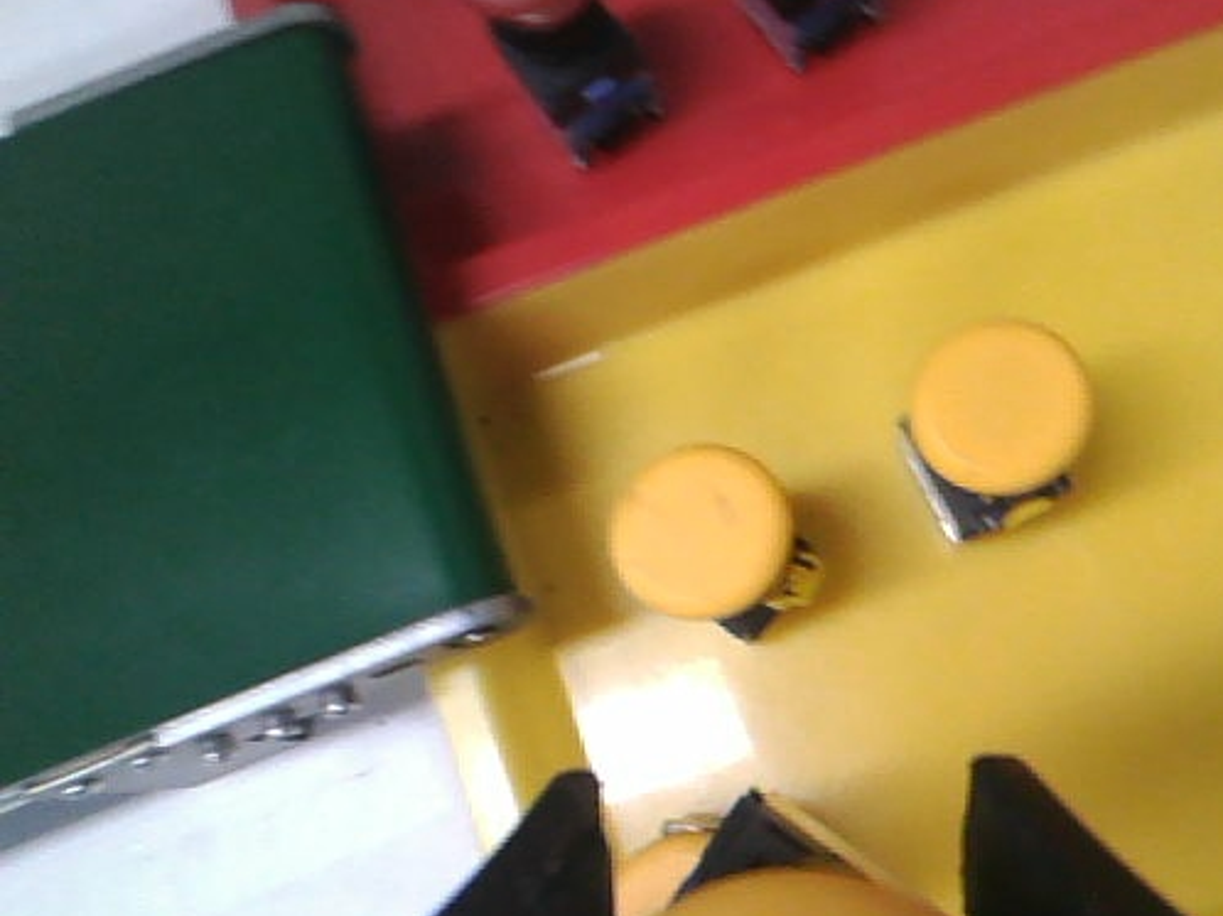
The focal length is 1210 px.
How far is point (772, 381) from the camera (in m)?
0.331
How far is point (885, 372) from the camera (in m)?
0.330
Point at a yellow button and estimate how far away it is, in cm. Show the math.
Position in the image: (1000, 403)
Endpoints: (912, 408), (1091, 408)
Span in the image = 1091 − 912 = 179 px
Real span ≈ 3.7 cm
Distance from the camera = focal length × real span ÷ span in the image = 1210 × 3.7 ÷ 179 = 25.0 cm
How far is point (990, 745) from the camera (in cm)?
31.2
